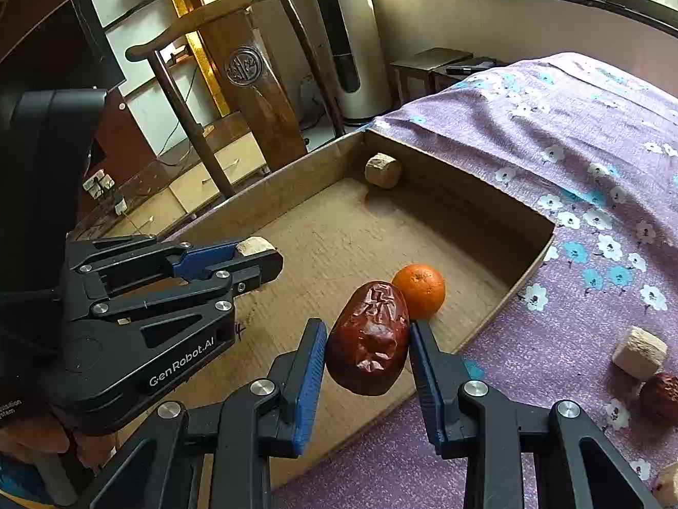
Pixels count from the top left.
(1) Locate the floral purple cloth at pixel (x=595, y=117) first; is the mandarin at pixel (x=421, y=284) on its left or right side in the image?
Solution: Left
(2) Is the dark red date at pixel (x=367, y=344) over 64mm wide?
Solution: No
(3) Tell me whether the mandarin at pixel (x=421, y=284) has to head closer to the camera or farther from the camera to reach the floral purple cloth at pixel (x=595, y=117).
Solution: Farther
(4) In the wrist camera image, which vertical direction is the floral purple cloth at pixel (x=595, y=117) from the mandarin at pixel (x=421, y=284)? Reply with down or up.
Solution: Up
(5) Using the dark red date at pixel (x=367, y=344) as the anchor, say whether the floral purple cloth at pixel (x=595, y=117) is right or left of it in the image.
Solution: Right
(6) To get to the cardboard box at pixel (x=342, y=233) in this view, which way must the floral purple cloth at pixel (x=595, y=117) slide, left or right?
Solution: Left
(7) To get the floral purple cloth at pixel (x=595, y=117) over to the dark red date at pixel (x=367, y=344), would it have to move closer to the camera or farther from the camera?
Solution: Closer
